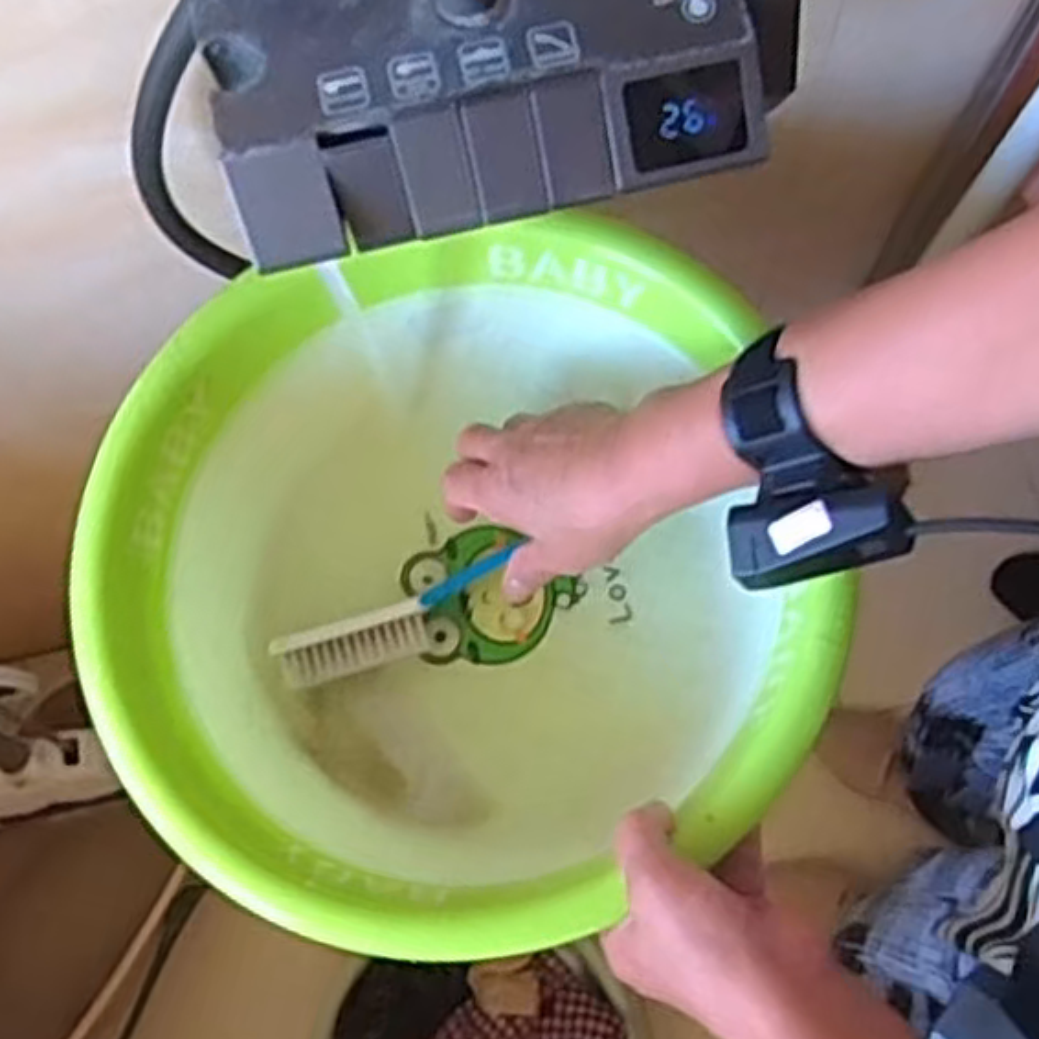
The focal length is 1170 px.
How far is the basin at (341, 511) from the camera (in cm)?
59.1
